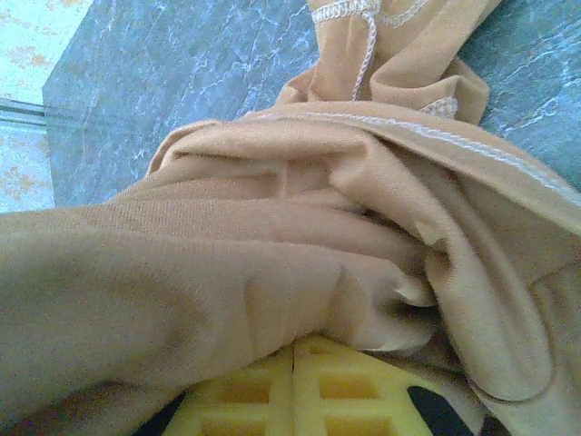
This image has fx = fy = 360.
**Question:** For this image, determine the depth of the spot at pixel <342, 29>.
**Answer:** Approx. 168 mm

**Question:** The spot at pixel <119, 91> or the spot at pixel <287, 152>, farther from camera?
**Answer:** The spot at pixel <119, 91>

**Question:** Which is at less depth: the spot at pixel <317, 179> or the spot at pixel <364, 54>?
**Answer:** The spot at pixel <317, 179>

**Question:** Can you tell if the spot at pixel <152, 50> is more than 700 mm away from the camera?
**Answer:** No

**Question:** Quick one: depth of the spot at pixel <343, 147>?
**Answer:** Approx. 85 mm

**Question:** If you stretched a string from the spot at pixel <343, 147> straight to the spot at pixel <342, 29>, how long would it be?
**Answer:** Approx. 111 mm

